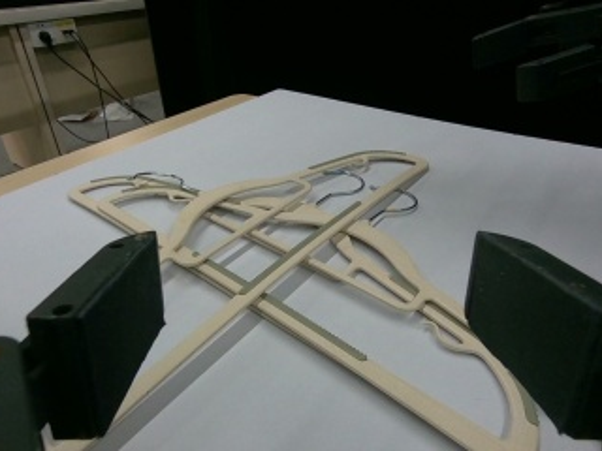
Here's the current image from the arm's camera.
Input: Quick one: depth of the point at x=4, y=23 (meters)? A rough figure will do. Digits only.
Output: 1.29
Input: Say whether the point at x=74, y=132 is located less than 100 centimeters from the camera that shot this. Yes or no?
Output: no
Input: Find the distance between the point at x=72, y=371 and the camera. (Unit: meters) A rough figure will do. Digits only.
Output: 0.06
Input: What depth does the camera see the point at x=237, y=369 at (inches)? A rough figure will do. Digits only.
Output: 9
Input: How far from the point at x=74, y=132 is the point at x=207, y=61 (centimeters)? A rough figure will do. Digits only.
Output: 114
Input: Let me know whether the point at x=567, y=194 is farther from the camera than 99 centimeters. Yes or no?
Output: no
